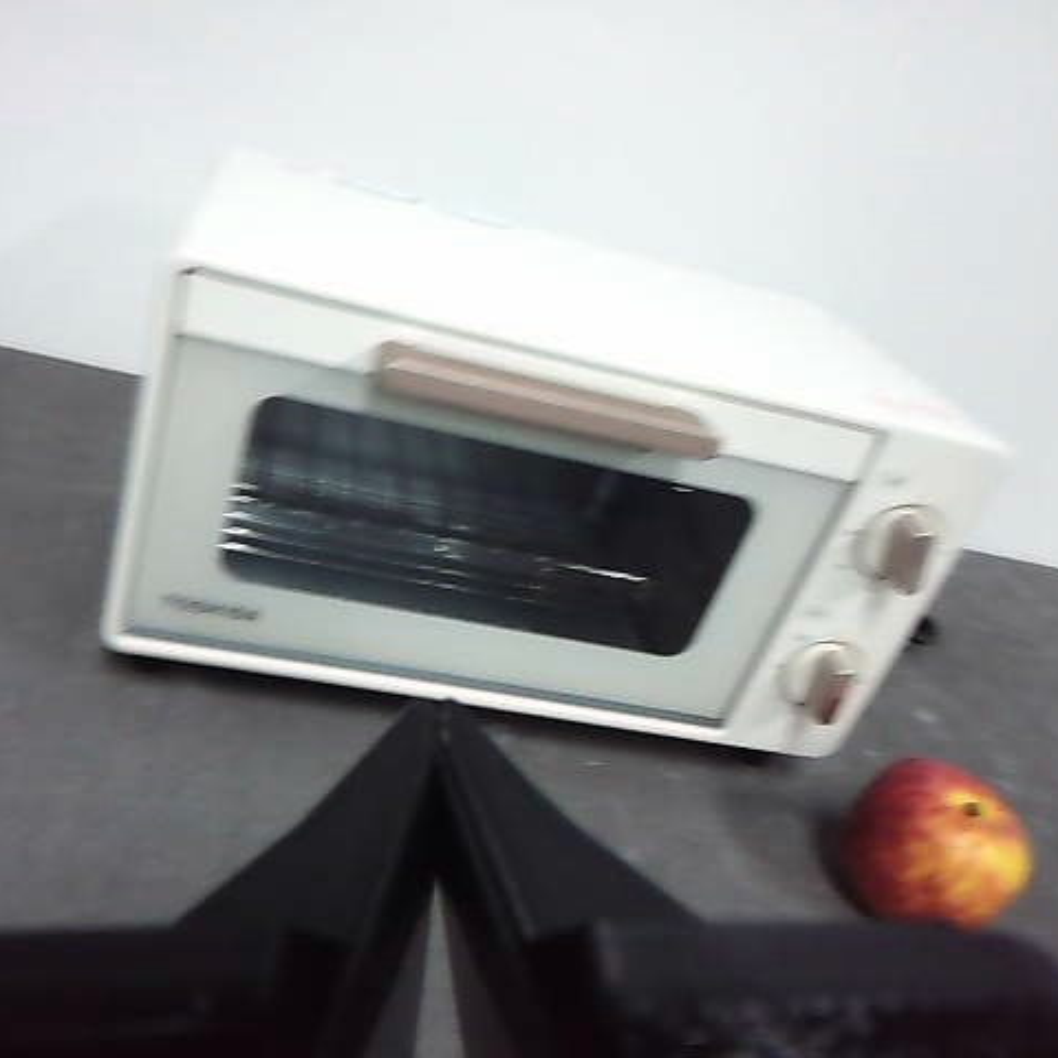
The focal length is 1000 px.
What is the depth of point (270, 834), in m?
0.400
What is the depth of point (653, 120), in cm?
67.4
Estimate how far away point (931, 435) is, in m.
0.413
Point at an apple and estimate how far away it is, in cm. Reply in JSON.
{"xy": [933, 843], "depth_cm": 43.1}
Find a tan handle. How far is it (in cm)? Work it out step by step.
Position in the image: (413, 373)
Opposite edges: (377, 363), (720, 444)
Apparent span = √((720 - 377)² + (444 - 363)²) = 352 px
Real span ≈ 13.4 cm
Depth = focal length · real span / apparent span = 1000 · 13.4 / 352 = 38.1 cm
